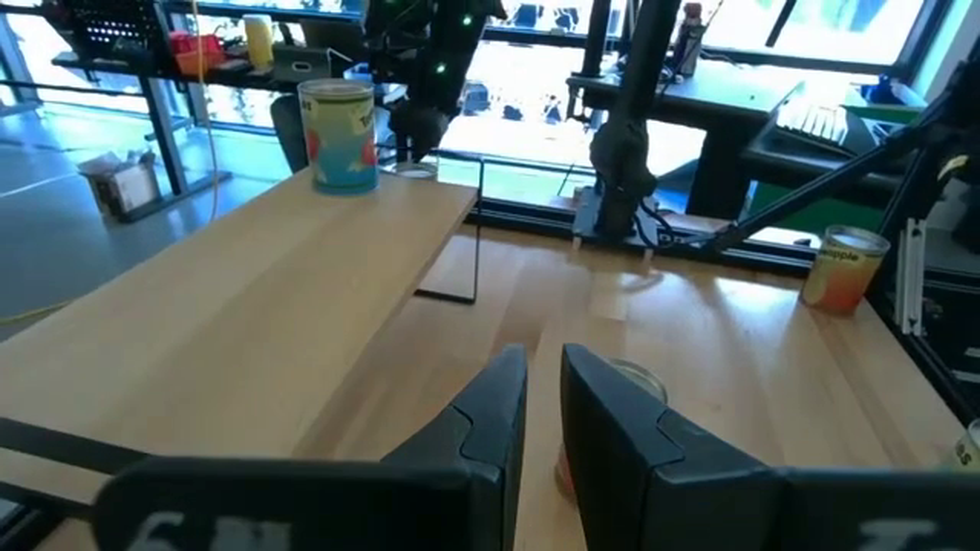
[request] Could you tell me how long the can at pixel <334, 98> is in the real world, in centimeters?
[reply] 10.3 cm
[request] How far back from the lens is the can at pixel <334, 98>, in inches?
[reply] 17.1 in
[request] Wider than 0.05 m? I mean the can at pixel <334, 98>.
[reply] yes
